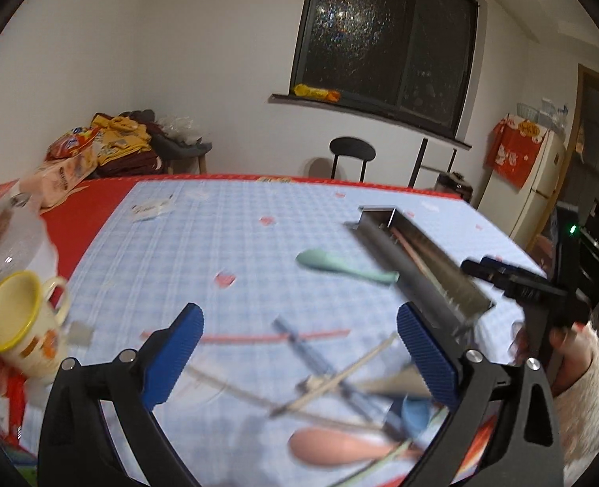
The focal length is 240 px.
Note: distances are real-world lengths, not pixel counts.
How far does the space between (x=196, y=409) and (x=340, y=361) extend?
0.150m

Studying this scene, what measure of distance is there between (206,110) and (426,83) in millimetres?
1476

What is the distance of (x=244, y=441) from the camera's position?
147mm

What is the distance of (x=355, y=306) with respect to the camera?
11.61 inches

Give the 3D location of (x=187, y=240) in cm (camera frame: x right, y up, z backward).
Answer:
(-17.3, 0.4, -34.9)

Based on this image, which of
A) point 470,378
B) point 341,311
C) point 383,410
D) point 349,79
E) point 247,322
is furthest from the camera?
point 349,79

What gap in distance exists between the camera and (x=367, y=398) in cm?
19.4

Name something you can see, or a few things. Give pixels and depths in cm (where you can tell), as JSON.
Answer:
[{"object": "pink spoon", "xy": [333, 445], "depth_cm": 14.0}, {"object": "yellow-rimmed mug", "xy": [23, 328]}, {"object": "steel tray", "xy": [415, 261]}, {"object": "blue spoon", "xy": [415, 416], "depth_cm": 16.5}, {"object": "mint-green spoon", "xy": [340, 263], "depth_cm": 34.3}]

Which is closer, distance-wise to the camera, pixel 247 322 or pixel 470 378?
pixel 470 378

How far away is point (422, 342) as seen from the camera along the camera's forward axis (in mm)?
81

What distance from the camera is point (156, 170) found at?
694mm

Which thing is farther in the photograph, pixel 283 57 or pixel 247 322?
pixel 283 57

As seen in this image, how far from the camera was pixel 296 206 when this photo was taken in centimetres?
49.4

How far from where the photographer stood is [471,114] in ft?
4.415

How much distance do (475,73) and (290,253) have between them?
2.103m

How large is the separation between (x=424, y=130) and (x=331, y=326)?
1.615m

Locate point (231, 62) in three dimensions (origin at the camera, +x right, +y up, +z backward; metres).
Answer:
(-0.339, 0.897, -0.932)

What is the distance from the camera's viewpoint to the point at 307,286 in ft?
1.023
